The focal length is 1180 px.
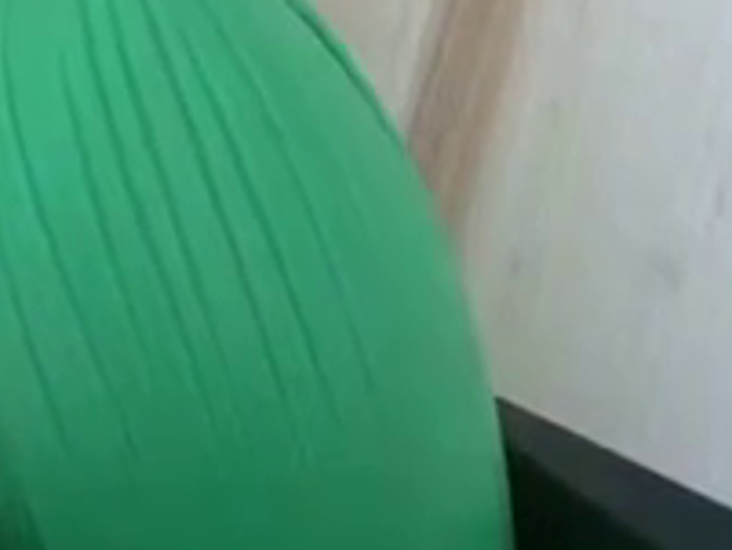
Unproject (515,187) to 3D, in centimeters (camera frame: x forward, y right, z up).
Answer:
(13.0, 1.5, 0.9)

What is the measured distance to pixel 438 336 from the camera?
90mm

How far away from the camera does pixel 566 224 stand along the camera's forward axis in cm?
12.9

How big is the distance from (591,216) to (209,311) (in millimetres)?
57

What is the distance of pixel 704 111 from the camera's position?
0.431 ft

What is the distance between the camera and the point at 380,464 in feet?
0.28

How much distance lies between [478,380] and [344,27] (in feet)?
0.19

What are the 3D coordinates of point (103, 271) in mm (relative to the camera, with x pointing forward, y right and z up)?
(82, -18, 0)

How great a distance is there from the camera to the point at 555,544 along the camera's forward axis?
91mm

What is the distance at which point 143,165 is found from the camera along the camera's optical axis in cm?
8.4

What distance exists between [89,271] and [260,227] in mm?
13

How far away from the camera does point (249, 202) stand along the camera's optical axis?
3.34 inches

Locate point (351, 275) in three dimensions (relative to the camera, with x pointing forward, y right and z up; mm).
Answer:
(87, -1, 0)

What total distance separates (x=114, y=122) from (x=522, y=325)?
2.19 inches

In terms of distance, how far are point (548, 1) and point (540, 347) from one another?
3.9 cm

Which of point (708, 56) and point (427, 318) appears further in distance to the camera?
point (708, 56)

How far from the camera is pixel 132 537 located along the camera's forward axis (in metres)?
0.08

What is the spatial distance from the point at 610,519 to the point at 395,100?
6.2cm

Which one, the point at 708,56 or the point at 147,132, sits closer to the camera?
the point at 147,132

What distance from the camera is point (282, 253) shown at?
0.278ft
